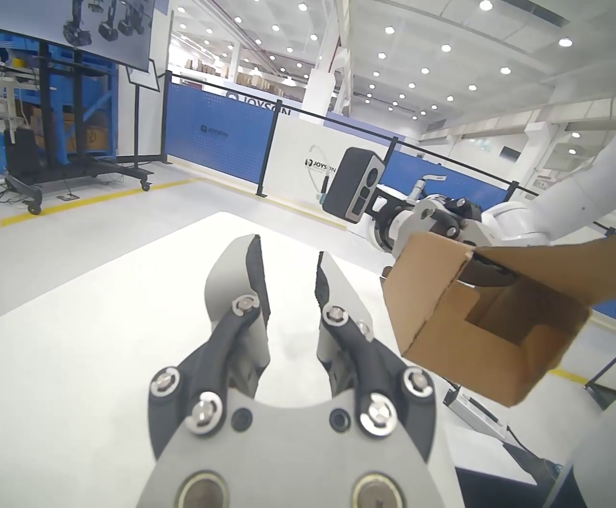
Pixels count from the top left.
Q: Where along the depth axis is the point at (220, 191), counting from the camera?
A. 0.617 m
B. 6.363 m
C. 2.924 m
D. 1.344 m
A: C. 2.924 m
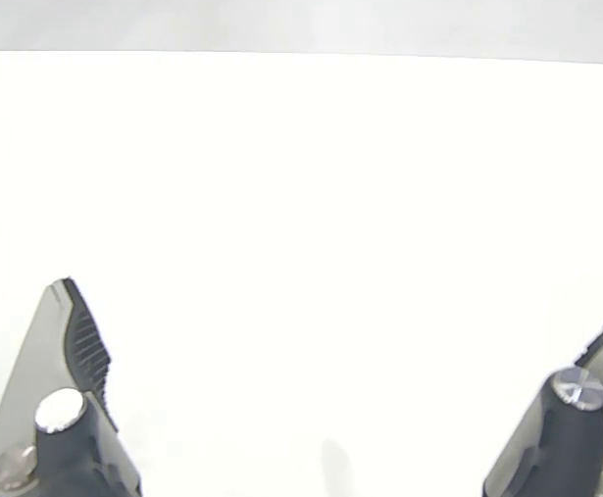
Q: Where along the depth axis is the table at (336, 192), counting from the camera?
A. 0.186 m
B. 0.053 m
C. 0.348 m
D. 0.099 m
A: C. 0.348 m
